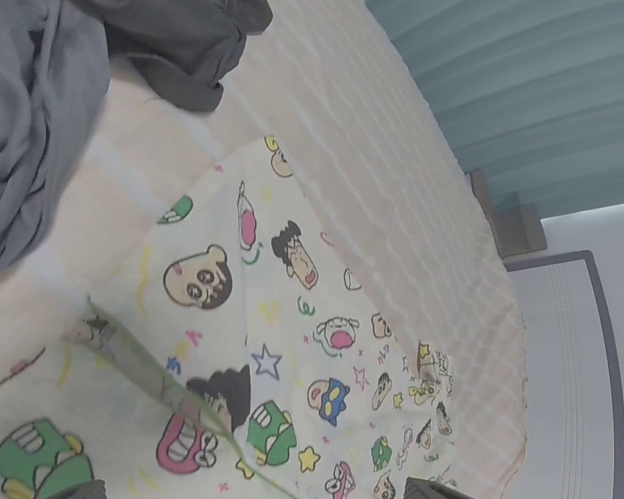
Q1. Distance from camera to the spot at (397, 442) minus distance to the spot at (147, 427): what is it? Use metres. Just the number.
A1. 0.207

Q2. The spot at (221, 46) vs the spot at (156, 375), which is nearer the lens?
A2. spot at (156, 375)

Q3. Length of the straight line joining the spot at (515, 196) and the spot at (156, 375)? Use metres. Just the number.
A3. 1.903

